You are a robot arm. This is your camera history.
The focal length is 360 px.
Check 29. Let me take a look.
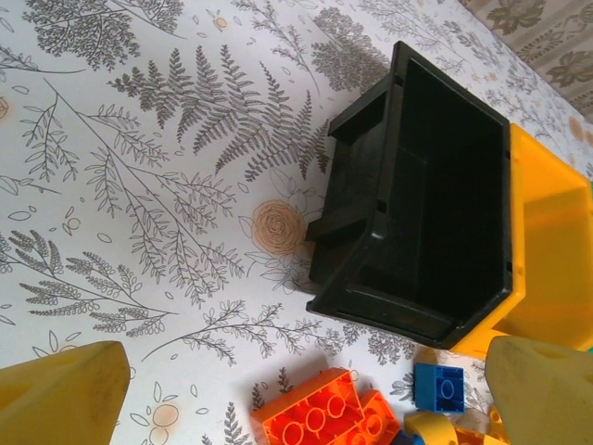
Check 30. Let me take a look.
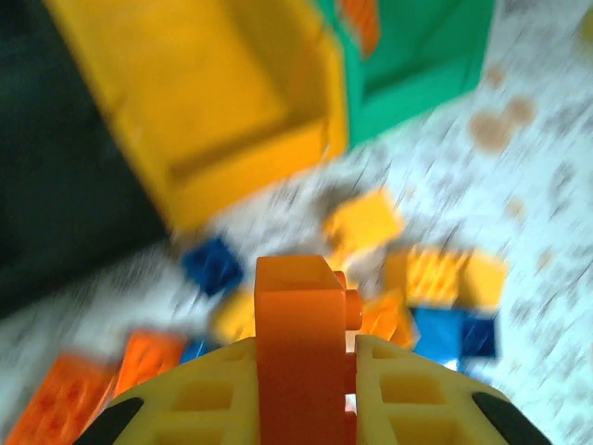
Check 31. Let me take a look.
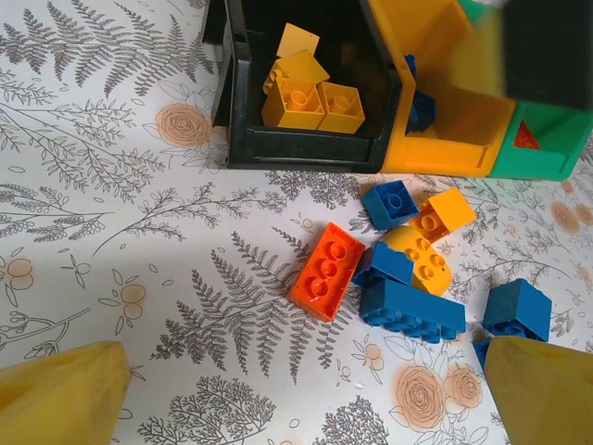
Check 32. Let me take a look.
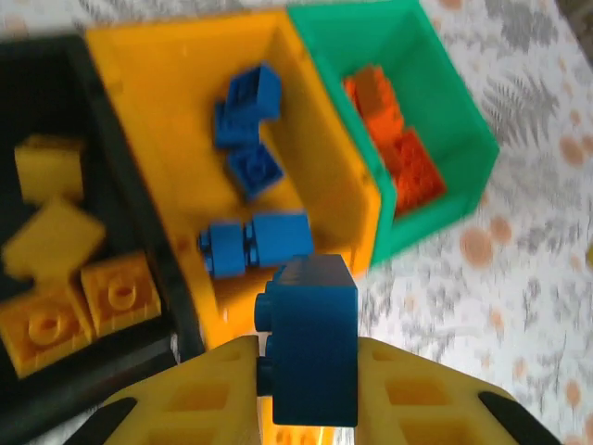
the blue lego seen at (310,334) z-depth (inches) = 3.1
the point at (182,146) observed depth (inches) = 10.3
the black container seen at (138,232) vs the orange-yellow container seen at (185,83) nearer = black container
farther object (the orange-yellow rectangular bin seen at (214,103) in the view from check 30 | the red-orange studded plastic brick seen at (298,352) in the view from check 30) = orange-yellow rectangular bin
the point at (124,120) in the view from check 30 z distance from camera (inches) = 6.5
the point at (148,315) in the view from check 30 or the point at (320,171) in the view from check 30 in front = point at (148,315) in the view from check 30
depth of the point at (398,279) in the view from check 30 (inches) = 9.1
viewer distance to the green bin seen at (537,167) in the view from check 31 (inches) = 13.9
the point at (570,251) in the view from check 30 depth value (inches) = 11.5
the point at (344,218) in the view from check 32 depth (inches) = 9.5
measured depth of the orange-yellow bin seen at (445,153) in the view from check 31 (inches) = 11.8
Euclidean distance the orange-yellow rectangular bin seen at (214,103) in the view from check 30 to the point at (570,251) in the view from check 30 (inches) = 12.0
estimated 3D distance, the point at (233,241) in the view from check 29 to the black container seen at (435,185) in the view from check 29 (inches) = 7.6
